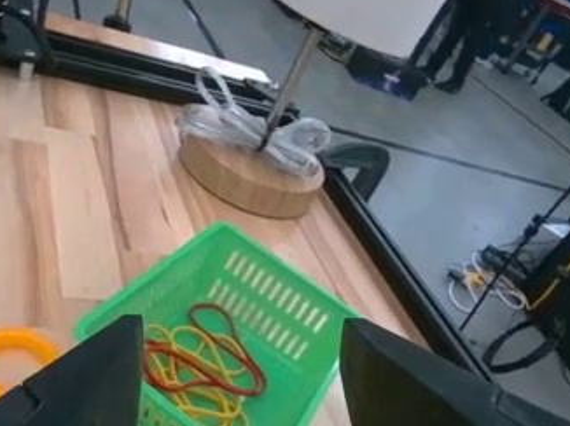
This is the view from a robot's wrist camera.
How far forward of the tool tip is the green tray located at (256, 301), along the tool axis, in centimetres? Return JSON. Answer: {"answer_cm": 24.4}
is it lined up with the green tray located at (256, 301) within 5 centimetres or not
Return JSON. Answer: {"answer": false}
